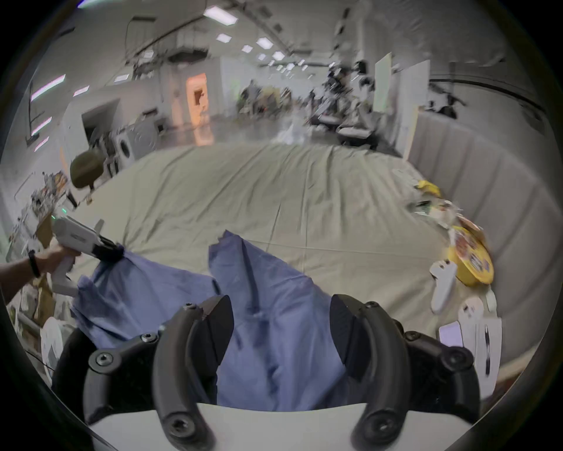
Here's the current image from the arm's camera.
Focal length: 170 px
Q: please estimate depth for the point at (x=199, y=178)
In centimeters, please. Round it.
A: 58 centimeters or so.
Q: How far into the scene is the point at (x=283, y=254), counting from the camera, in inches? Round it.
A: Its depth is about 13 inches.
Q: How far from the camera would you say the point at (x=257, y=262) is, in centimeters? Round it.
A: That's 29 centimeters.
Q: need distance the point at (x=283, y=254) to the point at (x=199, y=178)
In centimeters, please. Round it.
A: Best guess: 47 centimeters.
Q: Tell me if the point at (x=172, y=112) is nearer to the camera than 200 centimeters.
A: No.
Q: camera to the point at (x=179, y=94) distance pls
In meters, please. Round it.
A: The camera is 4.72 meters from the point at (x=179, y=94).
